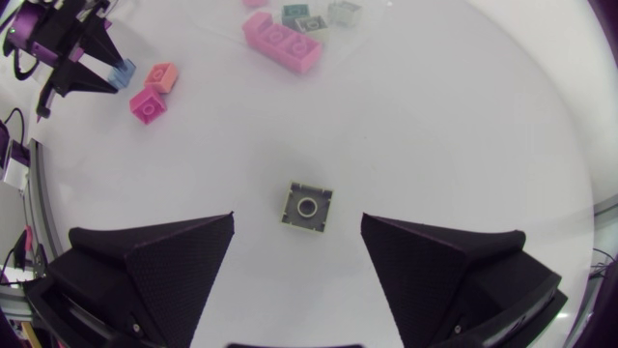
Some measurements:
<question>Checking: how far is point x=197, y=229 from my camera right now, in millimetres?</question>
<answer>That's 77 millimetres.</answer>
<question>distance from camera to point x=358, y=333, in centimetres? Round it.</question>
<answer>The depth is 13 centimetres.</answer>
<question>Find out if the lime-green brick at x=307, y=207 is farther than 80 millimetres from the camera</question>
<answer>Yes.</answer>
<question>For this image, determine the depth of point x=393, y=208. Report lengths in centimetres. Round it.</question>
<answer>It's about 17 centimetres away.</answer>
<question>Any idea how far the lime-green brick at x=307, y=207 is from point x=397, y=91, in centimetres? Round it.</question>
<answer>About 15 centimetres, straight-line.</answer>
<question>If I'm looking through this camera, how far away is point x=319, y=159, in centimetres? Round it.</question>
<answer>It's roughly 18 centimetres from the lens.</answer>
